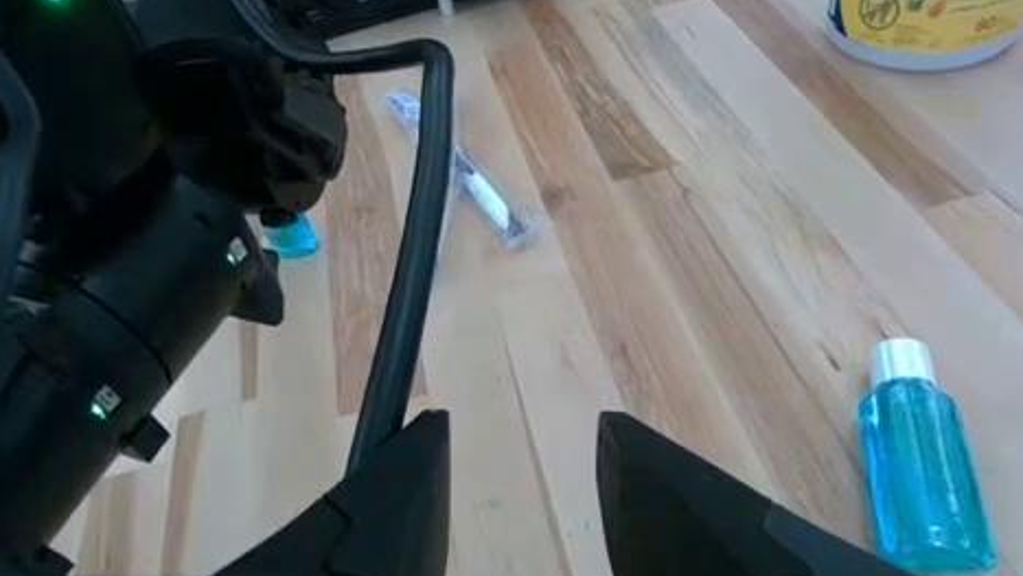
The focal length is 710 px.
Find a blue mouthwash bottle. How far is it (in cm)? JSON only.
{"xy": [929, 513], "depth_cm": 24.6}
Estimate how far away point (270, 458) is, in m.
0.35
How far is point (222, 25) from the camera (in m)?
0.23
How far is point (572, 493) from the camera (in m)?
0.30
